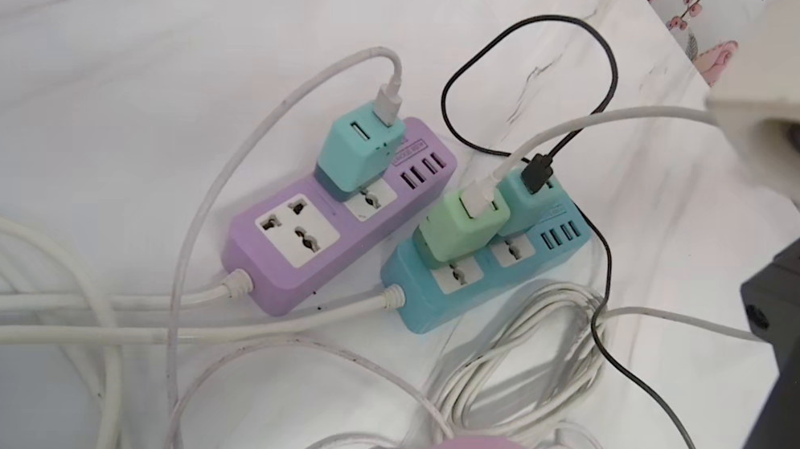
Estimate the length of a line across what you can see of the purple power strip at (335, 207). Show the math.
Actual span ≈ 5.2 cm
Edge pixels: (311, 175), (367, 249)
Span in pixels = √((367 - 311)² + (249 - 175)²) = 93 px
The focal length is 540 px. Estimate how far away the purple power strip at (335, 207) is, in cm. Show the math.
Depth = focal length × actual span / span in pixels = 540 × 5.2 / 93 = 30.2 cm
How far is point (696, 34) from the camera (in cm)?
75.8
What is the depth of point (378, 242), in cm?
35.0
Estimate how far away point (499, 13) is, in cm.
54.9
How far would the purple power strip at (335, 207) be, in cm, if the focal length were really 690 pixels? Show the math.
Depth = focal length × actual span / span in pixels = 690 × 5.2 / 93 = 38.6 cm
